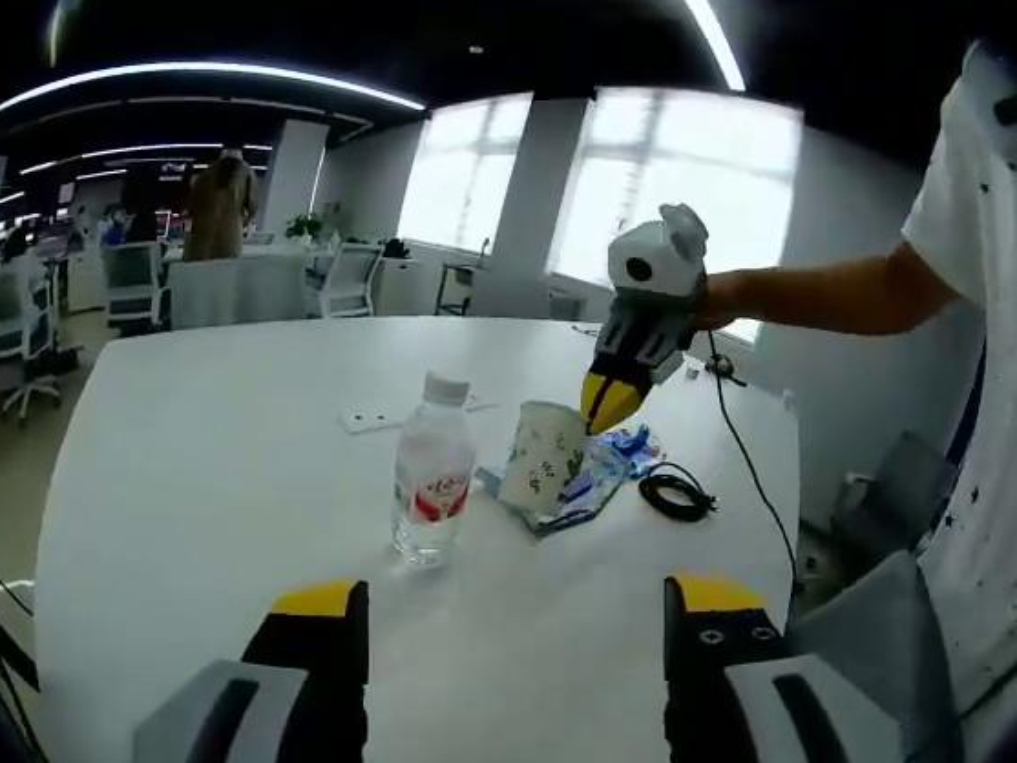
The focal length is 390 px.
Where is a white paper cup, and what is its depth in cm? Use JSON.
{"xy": [548, 449], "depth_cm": 28.6}
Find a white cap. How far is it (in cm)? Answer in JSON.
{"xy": [442, 391], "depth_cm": 26.1}
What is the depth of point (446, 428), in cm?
27.0
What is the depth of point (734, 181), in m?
1.958
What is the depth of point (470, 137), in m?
3.393
